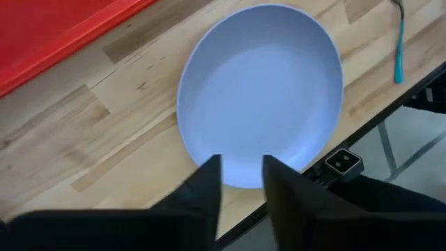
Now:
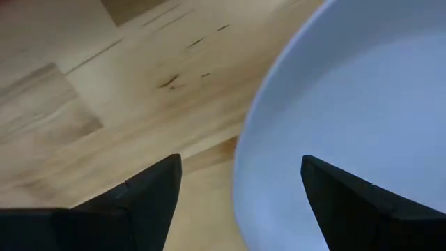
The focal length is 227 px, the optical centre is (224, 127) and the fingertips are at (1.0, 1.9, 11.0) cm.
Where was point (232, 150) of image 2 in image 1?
[177, 118]
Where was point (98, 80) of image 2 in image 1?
[106, 90]
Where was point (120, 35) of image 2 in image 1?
[116, 68]
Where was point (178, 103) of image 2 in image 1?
[147, 96]
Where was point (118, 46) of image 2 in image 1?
[115, 72]
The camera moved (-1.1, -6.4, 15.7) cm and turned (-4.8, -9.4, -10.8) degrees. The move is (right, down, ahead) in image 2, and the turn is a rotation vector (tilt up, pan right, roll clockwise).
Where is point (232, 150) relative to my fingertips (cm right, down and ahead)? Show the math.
Same point in image 1: (177, 118)
Lens distortion: small
Without the rotation = (177, 118) rotated by (4.8, 9.4, 10.8) degrees = (219, 94)
Shift in y = 94 - 150 = -56 px
Pixels from centre = 94 - 127 = -33 px
Depth = (focal length · move down - pixels from centre · move ahead) / shift = (227 · (-6.4) - (-33) · 15.7) / (-56) = (-1452.8 - (-518.1)) / (-56) = -934.7 / (-56) = 16.7 cm
Right of the camera = (x - centre x) · depth / focal length = (232 - 224) · 16.7 / 227 = 0.6 cm
Down from the camera = (y - centre y) · depth / focal length = (150 - 127) · 16.7 / 227 = 1.7 cm
From the fingertips = (right, down, depth) - fingertips = (0.6, 1.7, 16.7) - (1.0, 1.9, 11.0) = (-0.4, -0.2, 5.7) cm
If I closed now, would that point be between the fingertips? no
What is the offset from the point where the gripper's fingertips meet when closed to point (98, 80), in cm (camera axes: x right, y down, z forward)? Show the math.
Same point in image 1: (106, 90)
Lens distortion: small
Without the rotation = (106, 90) rotated by (4.8, 9.4, 10.8) degrees = (158, 56)
Shift in x = 158 - 98 = 60 px
Pixels from centre = 158 - 224 = -66 px
Depth = (focal length · move right - pixels from centre · move ahead) / shift = (227 · (-1.1) - (-66) · 15.7) / 60 = (-249.7 - (-1036.2)) / 60 = 786.5 / 60 = 13.1 cm
Right of the camera = (x - centre x) · depth / focal length = (98 - 224) · 13.1 / 227 = -7.3 cm
Down from the camera = (y - centre y) · depth / focal length = (80 - 127) · 13.1 / 227 = -2.7 cm
From the fingertips = (right, down, depth) - fingertips = (-7.3, -2.7, 13.1) - (1.0, 1.9, 11.0) = (-8.3, -4.6, 2.1) cm
If I closed now, would that point be between the fingertips? no
